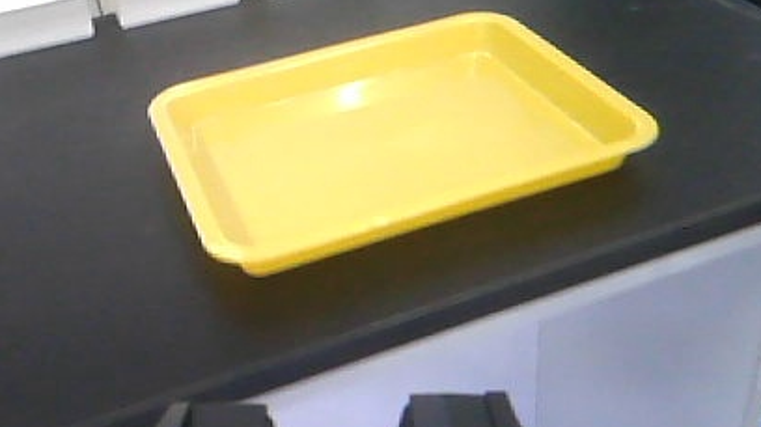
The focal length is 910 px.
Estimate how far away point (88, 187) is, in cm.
72.2
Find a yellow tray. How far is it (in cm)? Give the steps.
Location: (331, 150)
Edges: (183, 191), (584, 69)
Size in the image = √((584 − 183)² + (191 − 69)²) = 419 px
Real size ≈ 33.1 cm
Depth = focal length × real size / size in the image = 910 × 33.1 / 419 = 71.9 cm
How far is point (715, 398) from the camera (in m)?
0.879
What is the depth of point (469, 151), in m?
0.712
